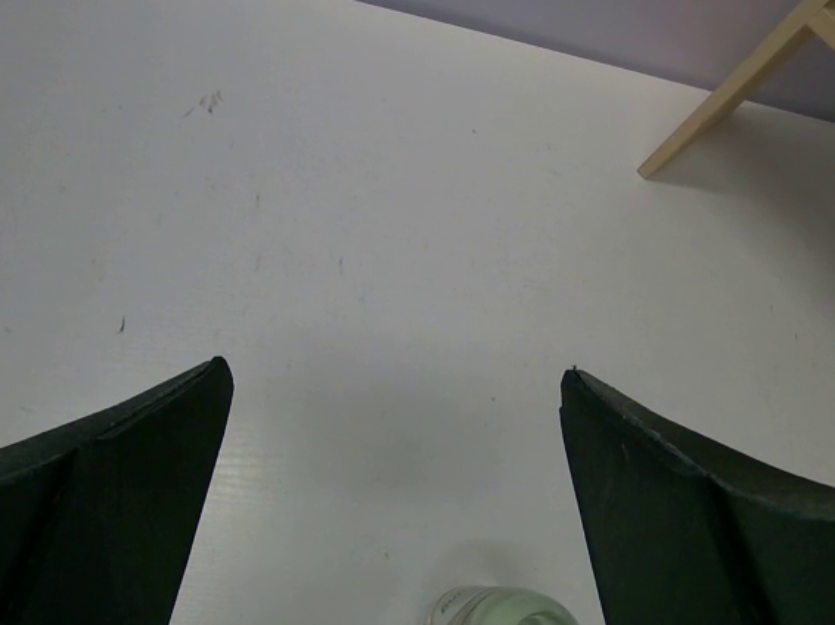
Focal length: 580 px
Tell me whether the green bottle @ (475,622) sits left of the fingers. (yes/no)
No.

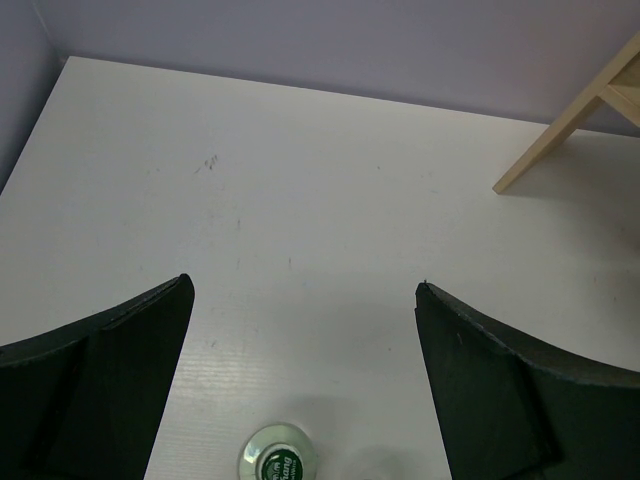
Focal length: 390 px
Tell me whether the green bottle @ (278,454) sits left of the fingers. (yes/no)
Yes.

